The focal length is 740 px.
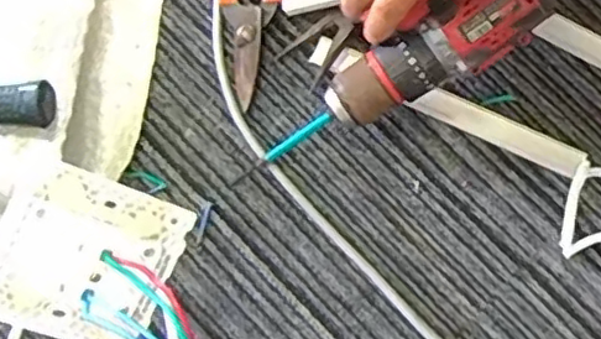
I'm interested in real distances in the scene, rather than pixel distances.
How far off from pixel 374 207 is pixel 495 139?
0.098 meters

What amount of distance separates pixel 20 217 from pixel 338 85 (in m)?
0.210

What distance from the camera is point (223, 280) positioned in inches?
20.06

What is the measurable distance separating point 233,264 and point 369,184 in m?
0.107

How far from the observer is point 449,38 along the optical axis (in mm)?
448

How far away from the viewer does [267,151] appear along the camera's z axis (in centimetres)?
51.4

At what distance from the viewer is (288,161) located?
1.692ft

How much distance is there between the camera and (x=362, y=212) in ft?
1.671

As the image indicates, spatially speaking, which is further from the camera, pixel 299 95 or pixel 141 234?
pixel 299 95

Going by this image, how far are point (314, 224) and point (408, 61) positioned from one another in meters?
0.130

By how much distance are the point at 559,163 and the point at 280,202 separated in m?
0.195

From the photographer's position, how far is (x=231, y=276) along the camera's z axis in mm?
510

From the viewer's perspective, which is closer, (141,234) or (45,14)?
(141,234)

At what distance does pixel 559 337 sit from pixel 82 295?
0.311 metres

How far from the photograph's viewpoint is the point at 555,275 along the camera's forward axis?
1.625ft

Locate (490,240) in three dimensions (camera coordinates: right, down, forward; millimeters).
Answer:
(130, 49, 501)

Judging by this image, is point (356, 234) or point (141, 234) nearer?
point (141, 234)

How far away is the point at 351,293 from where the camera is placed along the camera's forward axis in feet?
1.653

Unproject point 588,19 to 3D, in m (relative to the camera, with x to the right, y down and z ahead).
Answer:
(0.207, -0.108, 0.513)

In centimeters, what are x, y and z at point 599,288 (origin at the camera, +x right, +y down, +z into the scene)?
(20.3, 8.2, 49.2)

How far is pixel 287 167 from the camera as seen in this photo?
51.5 centimetres
